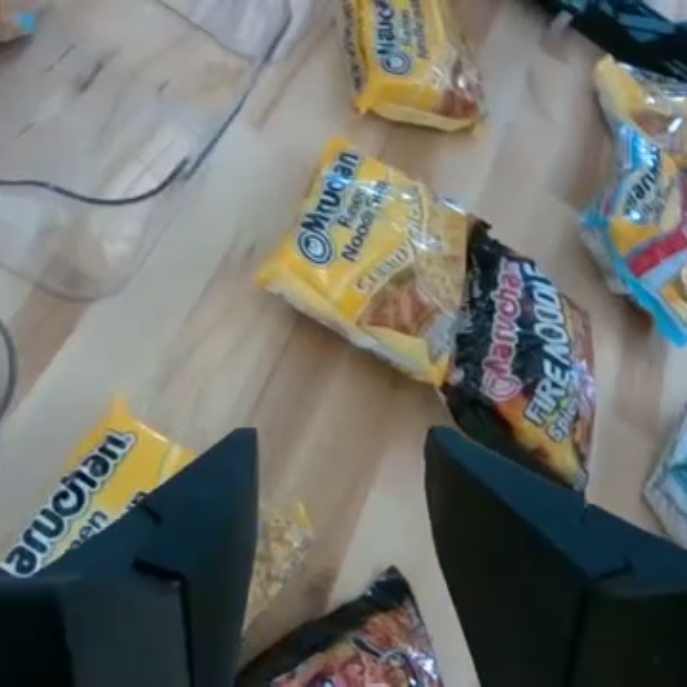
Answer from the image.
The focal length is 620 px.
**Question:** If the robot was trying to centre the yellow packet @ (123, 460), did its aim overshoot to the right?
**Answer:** yes

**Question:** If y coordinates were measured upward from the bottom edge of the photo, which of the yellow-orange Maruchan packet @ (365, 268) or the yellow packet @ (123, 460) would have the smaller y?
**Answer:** the yellow packet

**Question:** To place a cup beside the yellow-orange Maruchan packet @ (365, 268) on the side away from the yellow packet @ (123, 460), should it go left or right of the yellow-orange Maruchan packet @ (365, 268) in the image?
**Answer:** right

